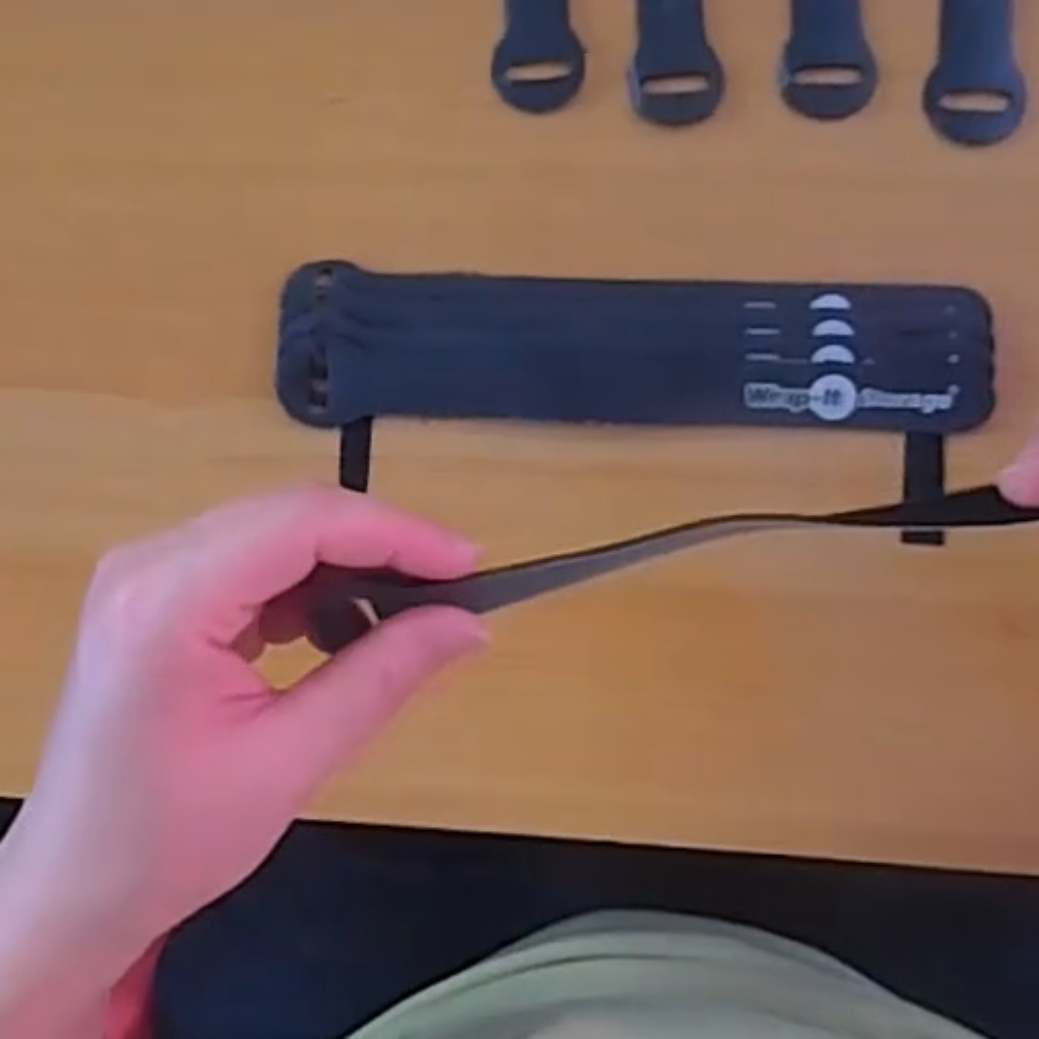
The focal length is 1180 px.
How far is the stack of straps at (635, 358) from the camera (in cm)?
34.1
